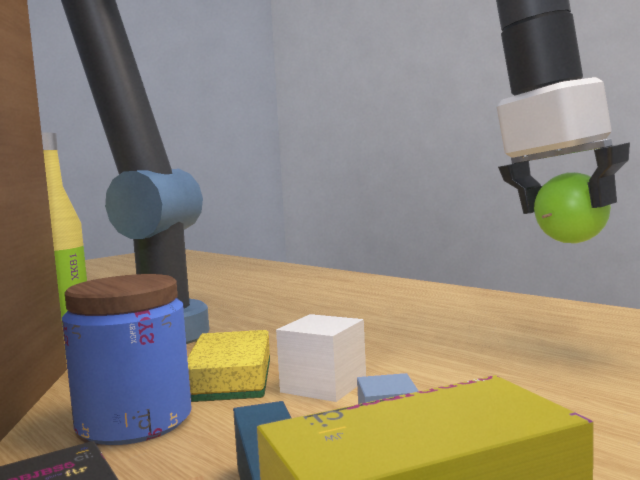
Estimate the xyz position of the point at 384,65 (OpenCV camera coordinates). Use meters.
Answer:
(0.324, -0.876, 3.096)

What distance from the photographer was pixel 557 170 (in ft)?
7.822

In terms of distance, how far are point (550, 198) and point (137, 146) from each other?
415 mm

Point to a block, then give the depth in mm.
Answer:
(321, 356), 487 mm

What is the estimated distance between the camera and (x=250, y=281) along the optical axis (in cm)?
101.2

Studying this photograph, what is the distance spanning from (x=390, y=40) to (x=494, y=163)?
875 millimetres

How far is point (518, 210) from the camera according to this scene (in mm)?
2550

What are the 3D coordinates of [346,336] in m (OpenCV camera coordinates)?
(0.021, 0.078, 0.498)

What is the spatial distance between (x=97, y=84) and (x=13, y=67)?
143mm

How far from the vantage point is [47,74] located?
3.133m

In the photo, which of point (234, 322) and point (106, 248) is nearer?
point (234, 322)

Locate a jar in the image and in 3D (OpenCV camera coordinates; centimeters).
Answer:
(126, 358), at (-13.1, 8.0, 41.7)

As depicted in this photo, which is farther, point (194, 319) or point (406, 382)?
point (194, 319)

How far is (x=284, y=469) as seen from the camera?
0.237 metres

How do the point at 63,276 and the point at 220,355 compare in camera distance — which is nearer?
the point at 220,355

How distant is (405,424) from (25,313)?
0.370 m

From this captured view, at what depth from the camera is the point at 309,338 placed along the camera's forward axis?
49.0cm

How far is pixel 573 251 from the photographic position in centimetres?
236.9

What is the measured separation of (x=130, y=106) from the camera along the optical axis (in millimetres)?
655
